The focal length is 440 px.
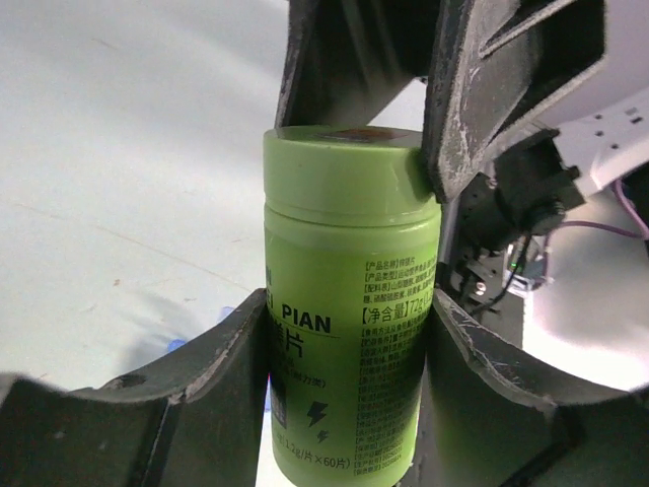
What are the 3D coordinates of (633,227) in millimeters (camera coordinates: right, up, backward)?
(505, 26, -671)

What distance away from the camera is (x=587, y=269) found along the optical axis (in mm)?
579

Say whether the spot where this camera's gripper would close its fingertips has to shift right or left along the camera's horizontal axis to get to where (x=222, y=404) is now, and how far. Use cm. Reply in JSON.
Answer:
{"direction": "left", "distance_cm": 3.0}

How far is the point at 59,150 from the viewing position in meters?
0.392

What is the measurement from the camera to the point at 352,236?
10.1 cm

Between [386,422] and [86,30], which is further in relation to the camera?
[86,30]

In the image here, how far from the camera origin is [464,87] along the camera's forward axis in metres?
0.103

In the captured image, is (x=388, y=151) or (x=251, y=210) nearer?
(x=388, y=151)

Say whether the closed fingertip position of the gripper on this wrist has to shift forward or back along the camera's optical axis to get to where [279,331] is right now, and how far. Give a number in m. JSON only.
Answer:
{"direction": "back", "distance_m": 0.029}

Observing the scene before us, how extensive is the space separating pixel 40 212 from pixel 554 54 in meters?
0.376

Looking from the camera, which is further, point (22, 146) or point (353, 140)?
point (22, 146)

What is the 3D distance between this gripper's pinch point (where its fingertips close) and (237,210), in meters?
0.298

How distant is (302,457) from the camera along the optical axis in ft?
0.407

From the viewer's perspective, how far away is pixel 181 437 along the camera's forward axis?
6.8 centimetres

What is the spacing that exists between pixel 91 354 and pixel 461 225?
0.389m

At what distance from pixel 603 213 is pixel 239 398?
73.2cm

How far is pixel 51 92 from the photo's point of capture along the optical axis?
0.415 meters

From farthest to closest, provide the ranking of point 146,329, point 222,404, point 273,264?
1. point 146,329
2. point 273,264
3. point 222,404

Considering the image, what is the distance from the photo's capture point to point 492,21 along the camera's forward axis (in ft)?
0.370

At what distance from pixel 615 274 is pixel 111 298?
63.5 cm

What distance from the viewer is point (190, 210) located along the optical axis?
0.409 m

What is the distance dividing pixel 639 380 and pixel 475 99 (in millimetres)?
576

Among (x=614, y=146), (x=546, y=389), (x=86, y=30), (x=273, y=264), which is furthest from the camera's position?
(x=86, y=30)

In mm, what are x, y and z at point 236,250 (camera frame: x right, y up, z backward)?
(-79, -6, -408)

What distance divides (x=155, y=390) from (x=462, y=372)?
6.2 centimetres

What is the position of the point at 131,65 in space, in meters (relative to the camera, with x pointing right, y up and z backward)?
(-0.198, 0.184, -0.464)

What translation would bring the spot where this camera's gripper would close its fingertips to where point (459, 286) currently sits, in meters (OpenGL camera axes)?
(0.138, -0.028, -0.316)
